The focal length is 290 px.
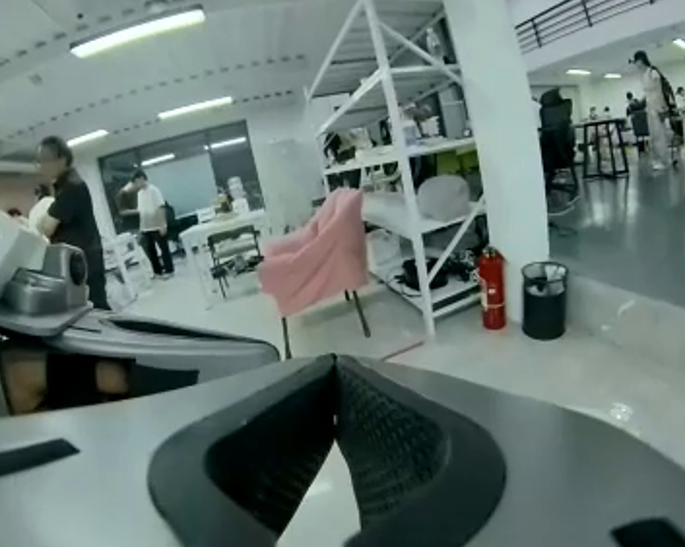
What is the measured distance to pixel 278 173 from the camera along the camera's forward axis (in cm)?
514.0

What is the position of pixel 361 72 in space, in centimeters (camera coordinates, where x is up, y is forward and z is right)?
(176.4, 220.8, 17.8)

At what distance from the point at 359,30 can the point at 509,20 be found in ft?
2.867

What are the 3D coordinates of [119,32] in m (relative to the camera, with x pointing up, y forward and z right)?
(1.747, 1.417, -1.723)

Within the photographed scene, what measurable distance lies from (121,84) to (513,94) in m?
4.528

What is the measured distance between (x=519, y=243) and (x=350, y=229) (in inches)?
35.05

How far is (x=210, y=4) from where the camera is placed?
1.798 metres

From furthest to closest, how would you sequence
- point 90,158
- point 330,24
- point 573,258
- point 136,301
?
1. point 90,158
2. point 136,301
3. point 330,24
4. point 573,258

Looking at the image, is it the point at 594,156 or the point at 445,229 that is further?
the point at 594,156

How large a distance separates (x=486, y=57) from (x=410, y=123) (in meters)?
0.503

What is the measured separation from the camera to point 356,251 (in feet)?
5.483

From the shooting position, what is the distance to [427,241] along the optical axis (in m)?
2.363

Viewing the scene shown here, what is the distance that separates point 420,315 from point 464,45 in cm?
157.7

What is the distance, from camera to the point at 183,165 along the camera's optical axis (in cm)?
447.8

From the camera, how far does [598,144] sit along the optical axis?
9.693 ft

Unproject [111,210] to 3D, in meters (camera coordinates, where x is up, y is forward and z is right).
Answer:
(0.998, 4.434, -4.213)

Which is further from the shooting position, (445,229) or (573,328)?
(445,229)

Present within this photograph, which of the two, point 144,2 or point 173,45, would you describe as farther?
point 173,45

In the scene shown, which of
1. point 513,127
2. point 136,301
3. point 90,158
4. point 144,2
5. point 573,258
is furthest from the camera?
point 90,158

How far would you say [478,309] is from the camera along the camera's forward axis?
1.729 m

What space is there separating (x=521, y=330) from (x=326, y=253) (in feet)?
3.678

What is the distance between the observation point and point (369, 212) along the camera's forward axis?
6.975ft

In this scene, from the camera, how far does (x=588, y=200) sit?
2151 millimetres
